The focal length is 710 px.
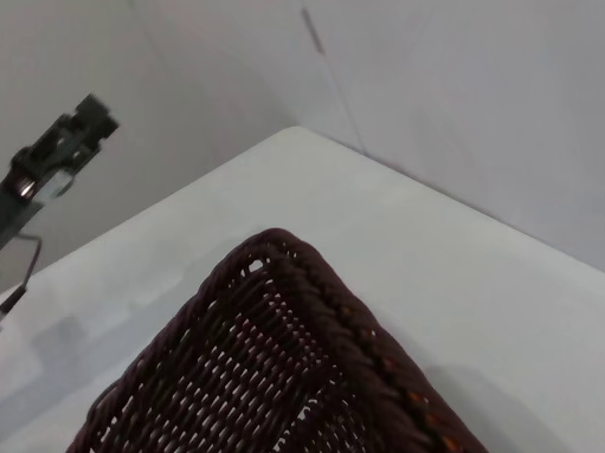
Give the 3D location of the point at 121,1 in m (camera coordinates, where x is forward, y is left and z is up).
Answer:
(1.408, 0.348, 0.434)

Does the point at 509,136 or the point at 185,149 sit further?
the point at 185,149

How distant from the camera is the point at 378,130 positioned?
714 millimetres

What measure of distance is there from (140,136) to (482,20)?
1.176 meters

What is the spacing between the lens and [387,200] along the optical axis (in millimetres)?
704

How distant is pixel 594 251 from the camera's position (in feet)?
1.621

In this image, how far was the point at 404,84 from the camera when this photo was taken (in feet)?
1.964

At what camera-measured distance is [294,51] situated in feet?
2.559

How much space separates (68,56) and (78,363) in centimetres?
87.7

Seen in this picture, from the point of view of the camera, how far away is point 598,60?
376mm

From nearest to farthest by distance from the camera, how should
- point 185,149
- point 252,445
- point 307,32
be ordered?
point 252,445 < point 307,32 < point 185,149

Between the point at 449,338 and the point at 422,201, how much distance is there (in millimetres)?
192

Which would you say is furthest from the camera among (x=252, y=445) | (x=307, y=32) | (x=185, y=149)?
(x=185, y=149)

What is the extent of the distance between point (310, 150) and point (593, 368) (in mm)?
495

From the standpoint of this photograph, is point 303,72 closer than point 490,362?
No

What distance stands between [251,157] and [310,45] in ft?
0.758

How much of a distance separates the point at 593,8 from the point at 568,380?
224 mm

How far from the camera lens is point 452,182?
2.083 ft

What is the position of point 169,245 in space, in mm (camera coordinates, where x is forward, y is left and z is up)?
(814, 149, -21)

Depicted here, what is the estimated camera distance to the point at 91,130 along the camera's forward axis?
504 millimetres

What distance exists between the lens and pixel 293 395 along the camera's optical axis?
443 millimetres

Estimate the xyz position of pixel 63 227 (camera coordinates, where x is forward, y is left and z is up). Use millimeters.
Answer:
(1513, 492, -2)

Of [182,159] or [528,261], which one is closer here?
[528,261]
